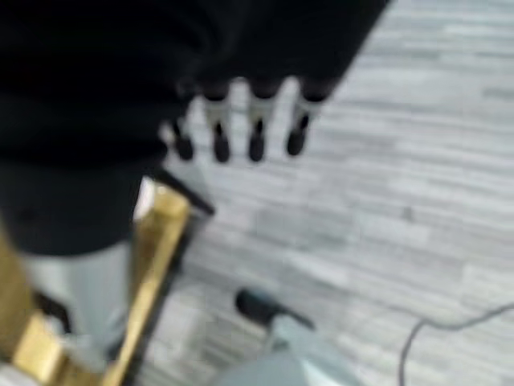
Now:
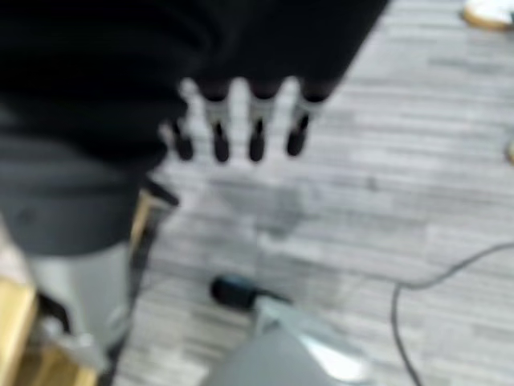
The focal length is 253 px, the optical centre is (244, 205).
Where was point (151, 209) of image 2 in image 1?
[190, 217]
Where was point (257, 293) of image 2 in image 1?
[278, 310]
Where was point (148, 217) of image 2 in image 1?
[187, 224]
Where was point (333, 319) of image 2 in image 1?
[353, 348]
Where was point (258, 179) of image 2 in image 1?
[291, 198]
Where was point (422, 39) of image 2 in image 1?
[477, 67]
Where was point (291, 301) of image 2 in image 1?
[310, 323]
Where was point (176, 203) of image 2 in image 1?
[210, 213]
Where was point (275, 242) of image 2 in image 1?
[301, 261]
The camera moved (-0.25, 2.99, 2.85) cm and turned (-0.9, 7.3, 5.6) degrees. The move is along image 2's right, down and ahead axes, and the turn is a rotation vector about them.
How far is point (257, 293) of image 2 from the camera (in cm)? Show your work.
Match in image 1: (278, 310)
Lens distortion: small
Without the rotation = (278, 310) rotated by (0.9, -7.3, -5.6) degrees = (255, 302)
Disparity in y = 302 - 293 = 9 px, too small to triangulate
Estimated depth ≈ 59.2 cm
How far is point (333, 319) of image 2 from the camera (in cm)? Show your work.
Match in image 1: (353, 348)
Lens distortion: small
Without the rotation = (353, 348) rotated by (0.9, -7.3, -5.6) degrees = (328, 327)
Disparity in y = 327 - 319 = 8 px, too small to triangulate
Estimated depth ≈ 55.6 cm
